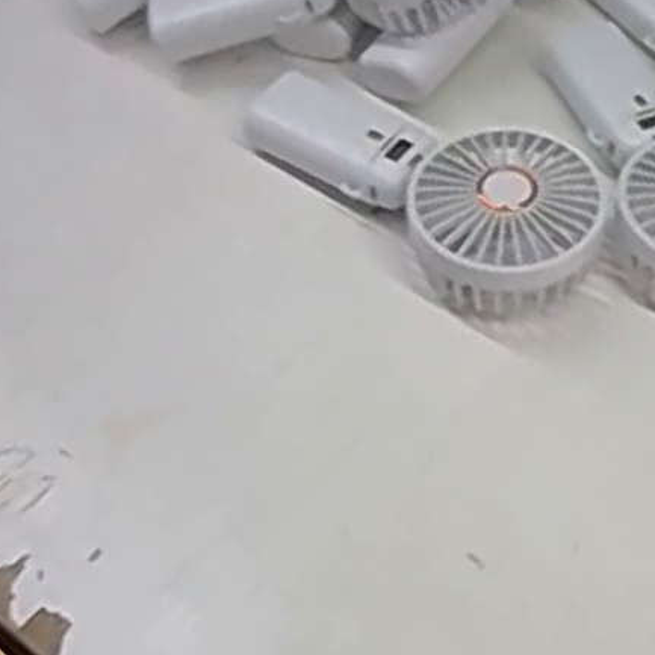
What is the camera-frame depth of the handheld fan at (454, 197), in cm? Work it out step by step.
Edge pixels: (243, 132), (608, 225)
True size parallel to the image plane ≈ 17.5 cm
Size in pixels = sqrt((608 - 243)^2 + (225 - 132)^2) = 377 px
Focal length ≈ 1160 px
Distance = focal length * true size / size in pixels = 1160 * 17.5 / 377 = 53.8 cm
